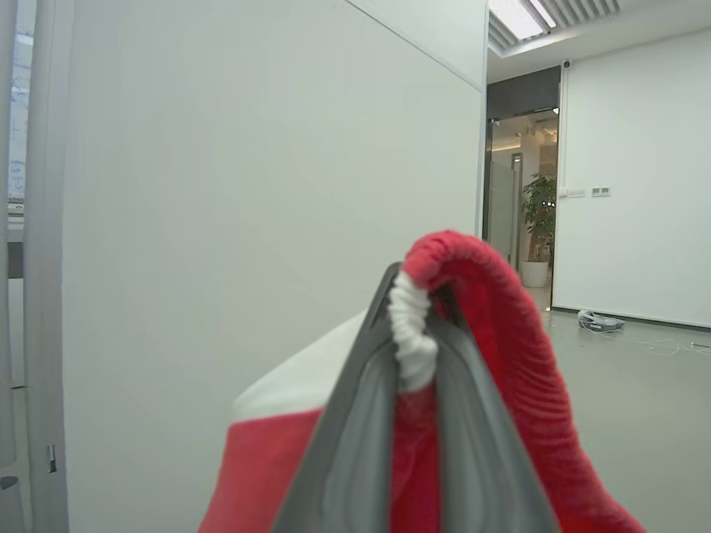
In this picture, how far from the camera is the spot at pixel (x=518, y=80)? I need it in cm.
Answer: 358.5
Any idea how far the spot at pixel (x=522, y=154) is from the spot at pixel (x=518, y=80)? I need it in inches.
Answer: 30.5
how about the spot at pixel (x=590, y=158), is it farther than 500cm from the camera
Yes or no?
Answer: no
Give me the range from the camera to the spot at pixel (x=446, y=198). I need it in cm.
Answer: 99.6
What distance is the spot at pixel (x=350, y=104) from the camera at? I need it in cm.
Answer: 74.0
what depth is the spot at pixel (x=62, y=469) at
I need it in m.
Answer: 0.482
